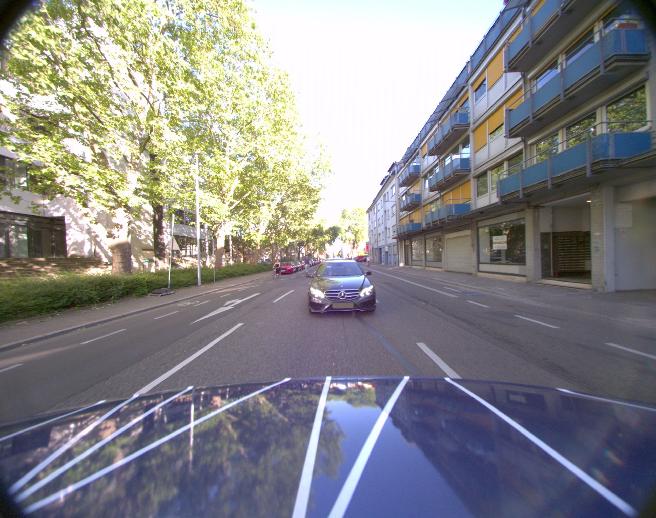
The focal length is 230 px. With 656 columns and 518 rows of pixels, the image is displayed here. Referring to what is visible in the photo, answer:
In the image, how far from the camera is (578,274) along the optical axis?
1000 cm

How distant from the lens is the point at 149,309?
340 inches

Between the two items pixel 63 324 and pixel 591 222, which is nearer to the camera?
pixel 63 324

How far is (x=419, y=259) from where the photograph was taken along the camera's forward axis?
25835 millimetres

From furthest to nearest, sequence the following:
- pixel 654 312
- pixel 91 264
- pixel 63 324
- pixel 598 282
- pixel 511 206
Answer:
pixel 91 264
pixel 511 206
pixel 598 282
pixel 63 324
pixel 654 312

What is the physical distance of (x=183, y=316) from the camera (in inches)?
297

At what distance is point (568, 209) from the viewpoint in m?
9.99

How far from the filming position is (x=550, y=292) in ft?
28.3

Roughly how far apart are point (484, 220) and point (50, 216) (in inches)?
1185

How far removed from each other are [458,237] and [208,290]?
1678 cm

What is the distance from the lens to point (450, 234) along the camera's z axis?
1709 cm

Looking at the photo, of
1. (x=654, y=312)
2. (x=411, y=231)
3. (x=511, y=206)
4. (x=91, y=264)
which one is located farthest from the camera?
(x=411, y=231)

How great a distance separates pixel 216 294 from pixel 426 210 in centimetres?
1861

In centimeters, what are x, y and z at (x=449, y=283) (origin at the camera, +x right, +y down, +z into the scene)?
(653, 122, 1257)

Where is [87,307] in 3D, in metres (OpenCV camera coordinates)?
(-8.71, 1.67, 8.31)

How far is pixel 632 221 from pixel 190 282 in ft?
64.9

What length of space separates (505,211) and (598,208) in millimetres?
4070

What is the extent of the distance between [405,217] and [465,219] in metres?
13.9

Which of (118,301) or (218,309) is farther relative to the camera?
(118,301)

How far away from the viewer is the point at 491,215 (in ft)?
40.7

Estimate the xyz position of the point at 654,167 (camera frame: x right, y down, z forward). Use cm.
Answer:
(805, -232, 569)

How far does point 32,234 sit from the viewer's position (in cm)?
1825

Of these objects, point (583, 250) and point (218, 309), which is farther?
point (583, 250)
